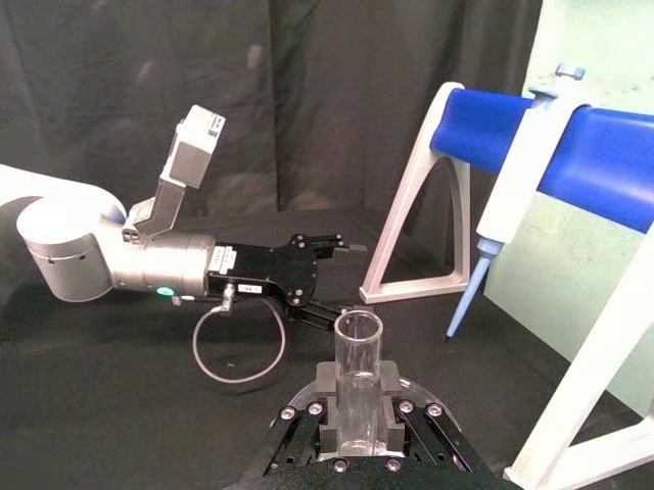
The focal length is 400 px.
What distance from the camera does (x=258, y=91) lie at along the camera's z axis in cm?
70.6

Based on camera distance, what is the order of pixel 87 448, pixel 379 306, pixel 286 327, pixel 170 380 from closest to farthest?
pixel 87 448
pixel 170 380
pixel 286 327
pixel 379 306

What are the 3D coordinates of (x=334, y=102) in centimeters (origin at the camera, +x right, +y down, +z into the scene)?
(1.6, -27.3, 76.5)

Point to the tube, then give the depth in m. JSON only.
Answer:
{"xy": [358, 372], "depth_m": 0.134}

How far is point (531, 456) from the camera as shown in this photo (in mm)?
291

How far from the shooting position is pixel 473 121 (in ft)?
1.310

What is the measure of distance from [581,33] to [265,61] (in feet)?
1.773

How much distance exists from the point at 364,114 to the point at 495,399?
575 millimetres

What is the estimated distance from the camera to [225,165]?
29.43 inches

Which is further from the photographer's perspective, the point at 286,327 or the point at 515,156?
the point at 286,327

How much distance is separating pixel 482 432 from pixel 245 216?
1.868 feet

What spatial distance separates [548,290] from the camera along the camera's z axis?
0.821m

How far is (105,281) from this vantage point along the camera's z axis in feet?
1.173

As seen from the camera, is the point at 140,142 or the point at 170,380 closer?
the point at 170,380

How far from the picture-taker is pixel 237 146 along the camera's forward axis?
0.738 m

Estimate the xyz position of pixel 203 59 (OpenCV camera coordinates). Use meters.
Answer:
(-0.201, -0.306, 0.657)

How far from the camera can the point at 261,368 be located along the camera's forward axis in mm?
408

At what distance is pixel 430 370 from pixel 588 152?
260mm
